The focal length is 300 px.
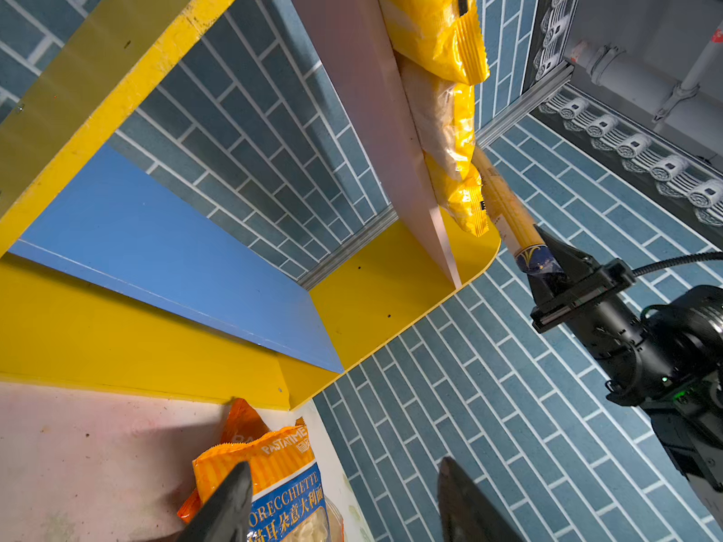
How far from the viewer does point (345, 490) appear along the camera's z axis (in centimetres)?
59.7

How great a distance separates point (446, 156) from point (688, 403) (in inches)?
11.60

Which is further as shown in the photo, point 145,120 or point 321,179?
point 321,179

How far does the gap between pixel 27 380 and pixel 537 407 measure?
0.770 metres

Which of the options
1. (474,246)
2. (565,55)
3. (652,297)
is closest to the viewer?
(474,246)

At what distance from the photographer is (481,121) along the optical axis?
0.812m

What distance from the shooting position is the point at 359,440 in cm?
71.0

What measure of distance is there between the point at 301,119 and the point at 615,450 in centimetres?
78.9

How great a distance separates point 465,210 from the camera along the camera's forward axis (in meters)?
0.314

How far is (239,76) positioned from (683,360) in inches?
23.60

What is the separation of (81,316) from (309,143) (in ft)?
1.419

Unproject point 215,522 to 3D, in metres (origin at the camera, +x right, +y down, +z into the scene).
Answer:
(-0.033, 0.053, 0.062)

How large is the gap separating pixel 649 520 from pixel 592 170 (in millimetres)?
638

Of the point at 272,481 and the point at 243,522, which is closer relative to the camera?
the point at 243,522

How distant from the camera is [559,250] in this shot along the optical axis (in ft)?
1.089

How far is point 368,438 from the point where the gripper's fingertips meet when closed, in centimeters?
69.4

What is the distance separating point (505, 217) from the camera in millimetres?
365

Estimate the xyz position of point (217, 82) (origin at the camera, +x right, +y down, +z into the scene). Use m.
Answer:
(-0.205, -0.245, 0.434)

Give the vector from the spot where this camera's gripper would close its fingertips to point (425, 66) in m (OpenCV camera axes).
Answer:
(0.045, -0.174, 0.109)

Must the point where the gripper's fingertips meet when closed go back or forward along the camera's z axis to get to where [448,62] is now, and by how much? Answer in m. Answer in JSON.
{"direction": "forward", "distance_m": 0.100}

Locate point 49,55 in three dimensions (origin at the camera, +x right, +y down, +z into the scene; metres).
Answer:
(-0.343, -0.221, 0.331)

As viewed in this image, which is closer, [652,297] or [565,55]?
[652,297]

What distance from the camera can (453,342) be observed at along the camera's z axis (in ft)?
2.333

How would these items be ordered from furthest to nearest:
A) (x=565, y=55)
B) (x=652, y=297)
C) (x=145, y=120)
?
1. (x=565, y=55)
2. (x=652, y=297)
3. (x=145, y=120)

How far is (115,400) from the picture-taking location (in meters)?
0.310

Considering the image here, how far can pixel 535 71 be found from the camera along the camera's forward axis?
2.572 ft

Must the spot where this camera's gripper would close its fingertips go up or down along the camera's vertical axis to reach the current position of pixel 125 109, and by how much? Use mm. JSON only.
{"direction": "up", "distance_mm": 143}
